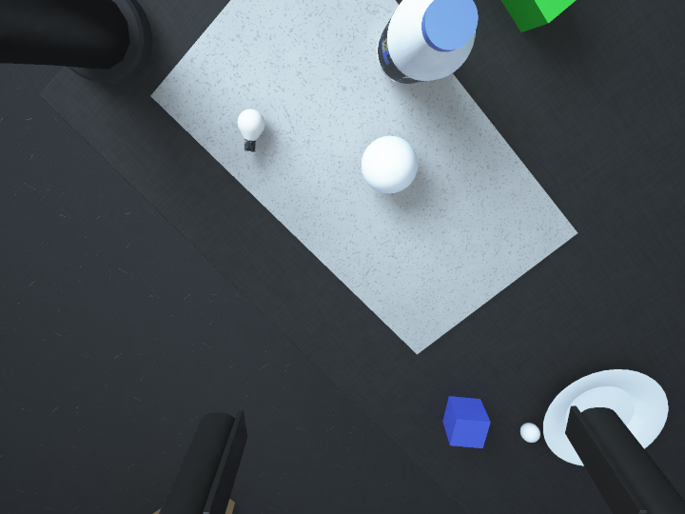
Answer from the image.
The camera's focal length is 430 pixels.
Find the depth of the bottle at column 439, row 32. Close to 245 millimeters.
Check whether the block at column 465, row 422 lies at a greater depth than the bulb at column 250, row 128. Yes.
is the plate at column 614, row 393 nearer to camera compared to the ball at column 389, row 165 No.
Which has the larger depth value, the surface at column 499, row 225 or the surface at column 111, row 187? It would be the surface at column 111, row 187.
